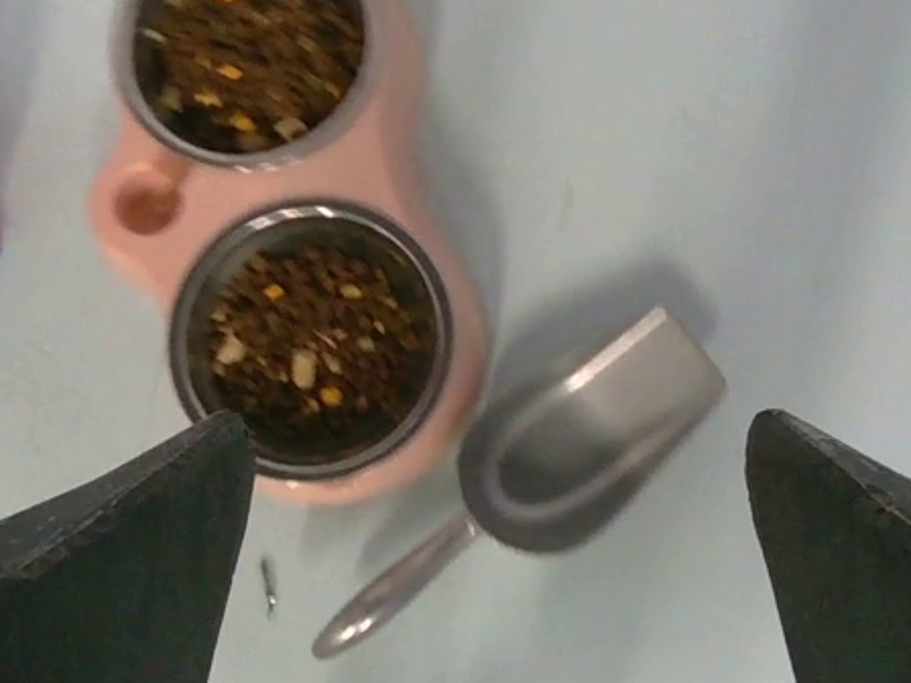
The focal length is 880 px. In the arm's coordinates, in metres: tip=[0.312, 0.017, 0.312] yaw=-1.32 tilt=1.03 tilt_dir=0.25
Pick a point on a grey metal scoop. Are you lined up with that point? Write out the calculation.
Grey metal scoop: at (566, 446)
Spot straight below the gripper: (506, 442)
Error right in the image ≈ 0.029 m
Error up in the image ≈ -0.002 m
Image right, in the arm's axes = (cos(yaw), sin(yaw)) = (cos(-1.32), sin(-1.32)) = (0.248, -0.969)
Image up, in the arm's axes = (-sin(yaw), cos(yaw)) = (0.969, 0.248)
Move = error right × image right + error up × image up = 0.029 × (0.248, -0.969) + (-0.002) × (0.969, 0.248) = (0.005, -0.029) m
New position = tip + move = (0.312, 0.017) + (0.005, -0.029) = (0.317, -0.012) m
Distance to move = √(0.005² + (-0.029)²) = 0.029 m
Lined up (within 0.02 m)? 0.029 ≥ 0.02, so no
